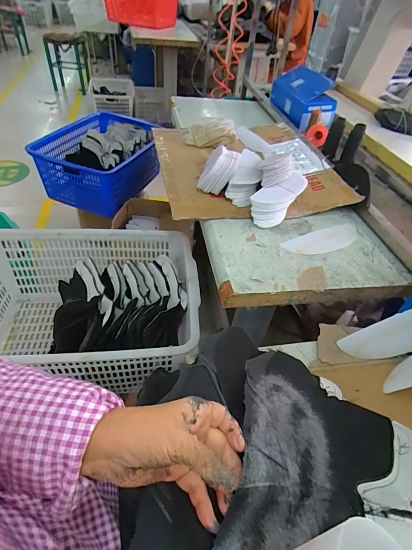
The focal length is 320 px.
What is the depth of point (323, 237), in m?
0.725
